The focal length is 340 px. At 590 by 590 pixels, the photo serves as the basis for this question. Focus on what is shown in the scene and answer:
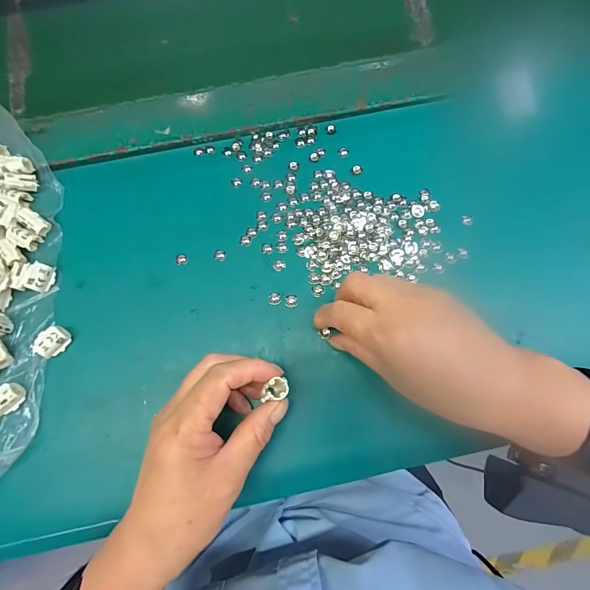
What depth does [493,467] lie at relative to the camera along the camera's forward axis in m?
0.224

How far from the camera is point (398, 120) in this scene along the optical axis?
321mm

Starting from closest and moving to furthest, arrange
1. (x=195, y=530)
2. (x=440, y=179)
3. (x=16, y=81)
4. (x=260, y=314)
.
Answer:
(x=195, y=530) → (x=260, y=314) → (x=440, y=179) → (x=16, y=81)

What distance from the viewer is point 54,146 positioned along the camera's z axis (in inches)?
12.11

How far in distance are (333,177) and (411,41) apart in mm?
179

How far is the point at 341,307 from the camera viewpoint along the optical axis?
0.746ft

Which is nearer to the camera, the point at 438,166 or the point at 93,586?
the point at 93,586

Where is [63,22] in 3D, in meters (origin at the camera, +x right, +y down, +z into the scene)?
(-0.266, -0.313, 0.392)

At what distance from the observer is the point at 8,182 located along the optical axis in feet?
0.949

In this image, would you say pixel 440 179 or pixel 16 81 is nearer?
pixel 440 179

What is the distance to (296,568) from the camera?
24.4cm

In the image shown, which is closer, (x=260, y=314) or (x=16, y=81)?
(x=260, y=314)

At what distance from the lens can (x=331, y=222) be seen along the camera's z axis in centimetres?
29.5

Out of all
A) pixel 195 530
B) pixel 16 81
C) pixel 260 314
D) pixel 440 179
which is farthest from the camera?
pixel 16 81

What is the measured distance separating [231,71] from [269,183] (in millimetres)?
267

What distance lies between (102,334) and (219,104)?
0.230 metres

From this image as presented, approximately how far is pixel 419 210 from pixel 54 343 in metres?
0.315

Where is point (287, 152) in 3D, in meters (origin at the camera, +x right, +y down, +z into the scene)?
(-0.007, -0.133, 0.318)

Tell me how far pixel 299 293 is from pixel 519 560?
1108mm

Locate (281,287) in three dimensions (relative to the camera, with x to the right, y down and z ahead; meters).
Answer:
(-0.011, -0.006, 0.284)

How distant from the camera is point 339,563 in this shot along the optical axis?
0.787 feet

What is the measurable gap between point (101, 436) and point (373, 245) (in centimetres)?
26.5

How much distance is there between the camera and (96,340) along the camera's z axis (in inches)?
10.86
